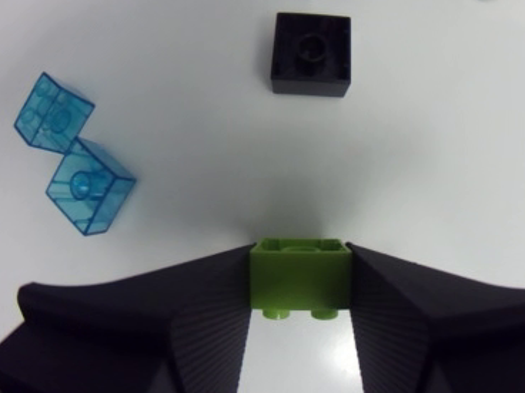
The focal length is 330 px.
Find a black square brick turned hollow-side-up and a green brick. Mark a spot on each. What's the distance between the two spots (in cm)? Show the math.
Black square brick turned hollow-side-up: at (310, 64), depth ~ 12.6 cm
Green brick: at (297, 266), depth ~ 9.3 cm
Offset in the image plane ~ 7.1 cm
Depth offset = 12.6 - 9.3 = 3.3 cm
Total distance = sqrt(offset in the image plane**2 + depth offset**2) = sqrt(7.1**2 + 3.3**2) = 7.8 cm
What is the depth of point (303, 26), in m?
0.13
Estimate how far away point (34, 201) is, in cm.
13.4
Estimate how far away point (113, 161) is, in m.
0.13
